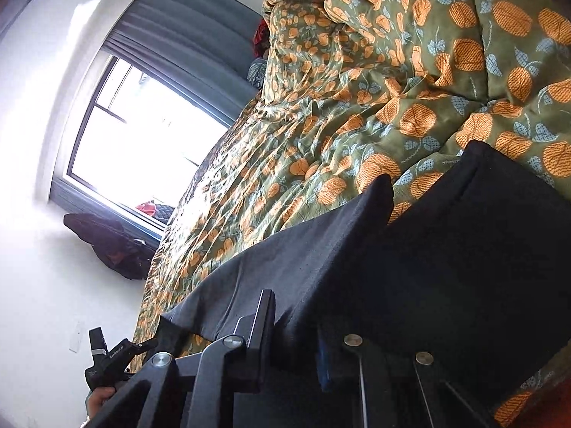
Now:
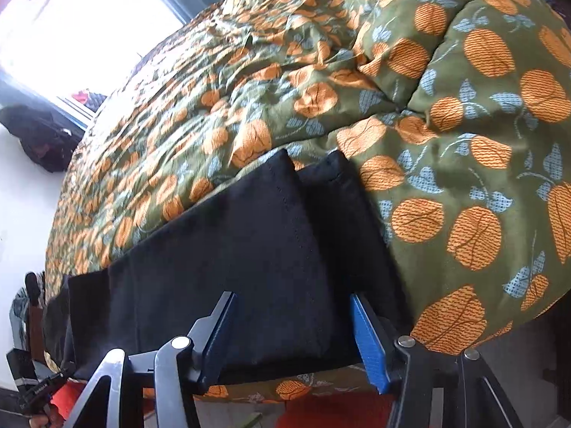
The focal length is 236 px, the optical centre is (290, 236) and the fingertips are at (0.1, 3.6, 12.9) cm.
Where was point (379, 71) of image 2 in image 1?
[453, 77]
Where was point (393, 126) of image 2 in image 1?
[493, 113]
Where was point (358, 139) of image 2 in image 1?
[476, 131]
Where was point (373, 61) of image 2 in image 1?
[443, 73]
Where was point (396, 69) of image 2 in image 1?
[465, 69]
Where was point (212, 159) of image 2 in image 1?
[340, 203]
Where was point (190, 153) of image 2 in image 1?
[306, 212]
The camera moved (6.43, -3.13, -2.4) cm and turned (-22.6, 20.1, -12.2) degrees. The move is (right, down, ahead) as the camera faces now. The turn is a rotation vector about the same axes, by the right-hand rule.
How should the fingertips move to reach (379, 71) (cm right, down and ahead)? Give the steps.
Same point in image 1: (453, 77)
Lens distortion: too large to triangulate
Depth: about 15.3 cm
Right of the camera: about 7.6 cm
Down from the camera: about -14.1 cm
From the fingertips = (right, down, depth) - fingertips = (7.6, -14.1, 15.3) - (0.1, 3.6, 12.9) = (7.5, -17.7, 2.4) cm
Between the fingers? no
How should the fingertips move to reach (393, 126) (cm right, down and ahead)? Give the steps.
Same point in image 1: (493, 113)
Lens distortion: too large to triangulate
Depth: about 14.9 cm
Right of the camera: about 7.7 cm
Down from the camera: about -8.2 cm
From the fingertips = (right, down, depth) - fingertips = (7.7, -8.2, 14.9) - (0.1, 3.6, 12.9) = (7.6, -11.8, 2.0) cm
Between the fingers? no
